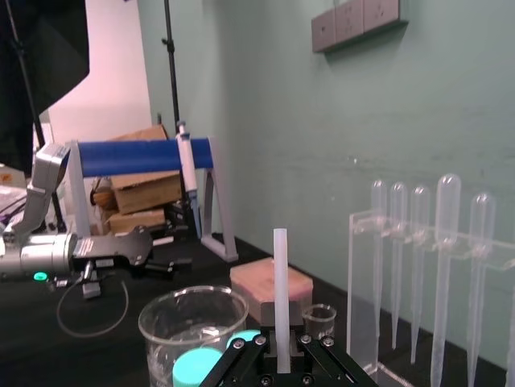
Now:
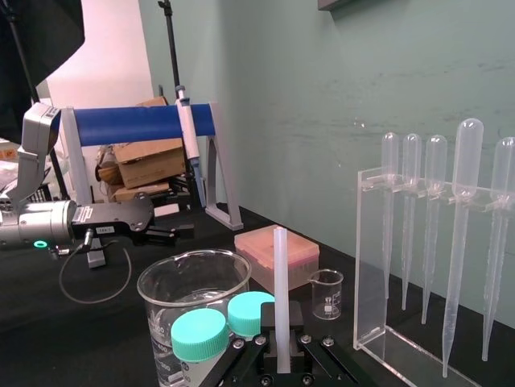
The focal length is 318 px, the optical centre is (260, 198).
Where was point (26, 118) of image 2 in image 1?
[37, 157]
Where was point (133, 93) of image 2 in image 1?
[132, 120]
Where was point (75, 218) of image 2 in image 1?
[75, 250]
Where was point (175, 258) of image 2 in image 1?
[175, 294]
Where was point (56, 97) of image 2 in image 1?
[56, 123]
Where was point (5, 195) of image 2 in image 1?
[10, 228]
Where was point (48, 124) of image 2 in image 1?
[58, 163]
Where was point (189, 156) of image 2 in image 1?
[187, 189]
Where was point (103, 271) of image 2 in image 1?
[98, 302]
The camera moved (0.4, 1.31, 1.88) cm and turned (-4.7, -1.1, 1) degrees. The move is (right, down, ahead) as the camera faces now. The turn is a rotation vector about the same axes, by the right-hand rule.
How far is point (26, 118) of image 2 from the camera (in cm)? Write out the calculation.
In image 1: (37, 157)
Lens distortion: small
Without the rotation = (37, 157) rotated by (4.7, 1.1, -1) degrees = (42, 135)
Disparity in y = 135 - 118 = 17 px
Pixels from centre = 135 - 198 = -63 px
Depth = (focal length × move down - pixels from centre × move ahead) / disparity = (318 × 1.31 - (-63) × 1.88) / 17 = (416.58 - (-118.44)) / 17 = 535.02 / 17 = 31.5 cm
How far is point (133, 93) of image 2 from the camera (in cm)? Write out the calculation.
In image 1: (132, 120)
Lens distortion: small
Without the rotation = (132, 120) rotated by (4.7, 1.1, -1) degrees = (135, 95)
Disparity in x = 135 - 133 = 2 px, too small to triangulate
Depth by eye ≈ 241.7 cm
